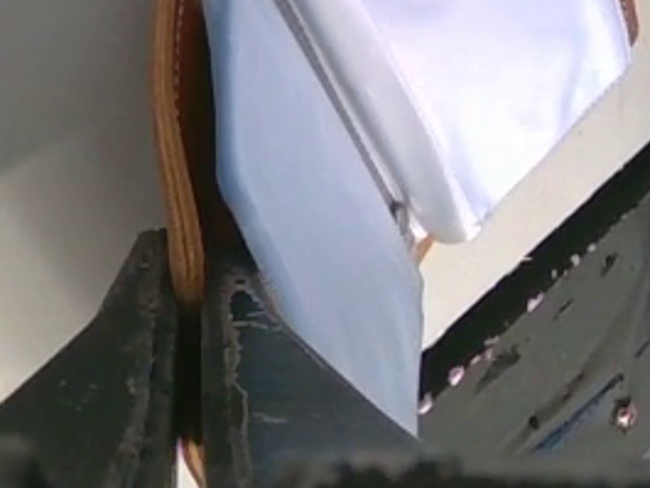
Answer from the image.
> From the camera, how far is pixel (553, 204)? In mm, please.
~290 millimeters
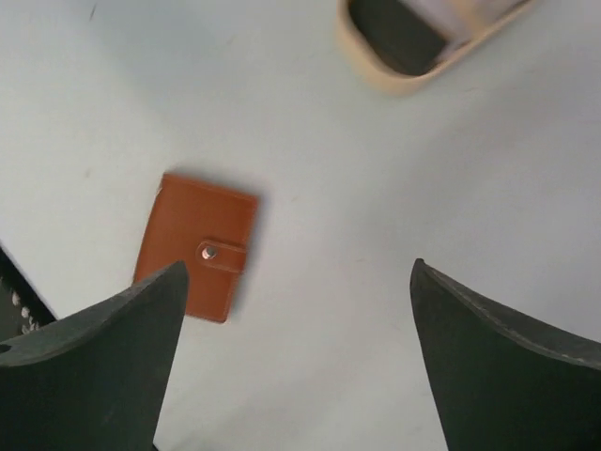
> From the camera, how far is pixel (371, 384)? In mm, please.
~338 millimeters
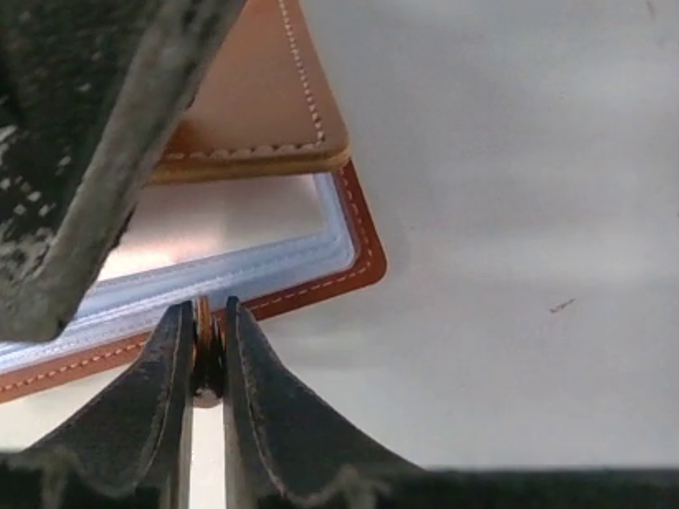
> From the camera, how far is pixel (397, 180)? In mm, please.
~175 millimeters
